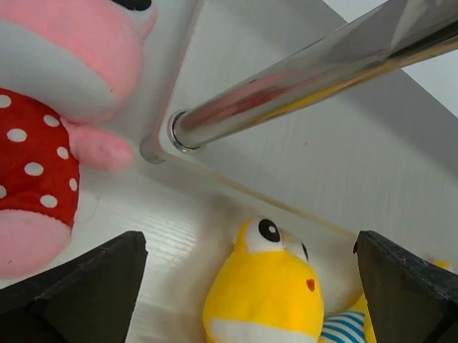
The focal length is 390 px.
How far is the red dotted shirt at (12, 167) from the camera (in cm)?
20.3
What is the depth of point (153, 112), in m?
0.314
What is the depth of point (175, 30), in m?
0.328
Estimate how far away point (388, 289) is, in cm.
11.3
